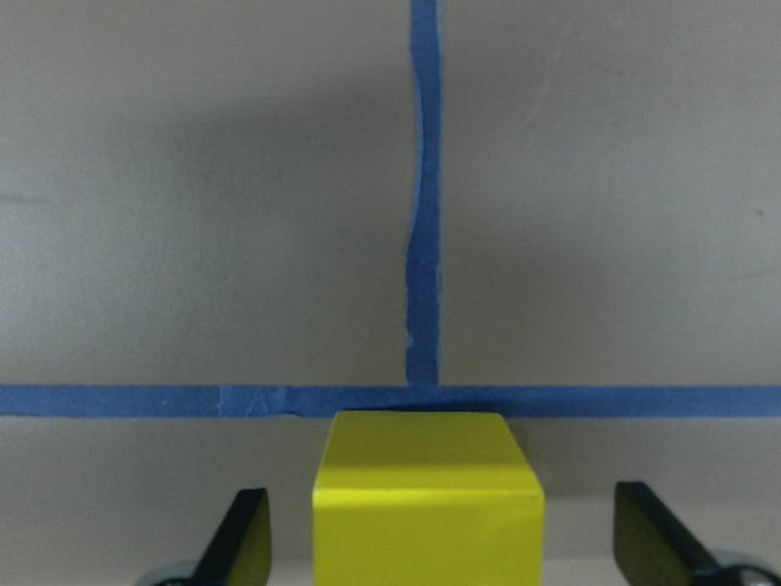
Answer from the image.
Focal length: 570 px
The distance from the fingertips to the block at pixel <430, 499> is 4 centimetres.
